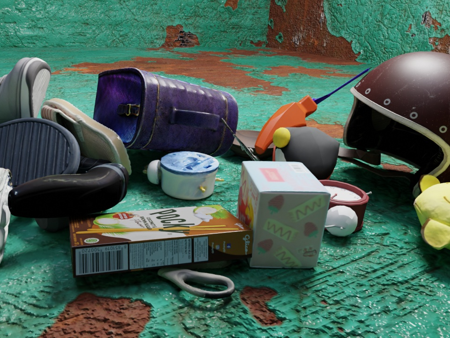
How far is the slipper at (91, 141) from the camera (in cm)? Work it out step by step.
Opposite edges: (41, 109), (131, 166)
Physical size across the view ≈ 17.6 cm
Apparent size = √((131 - 41)² + (166 - 109)²) = 107 px
Focal length ≈ 430 px
Depth = focal length × physical size / apparent size = 430 × 17.6 / 107 = 70.7 cm
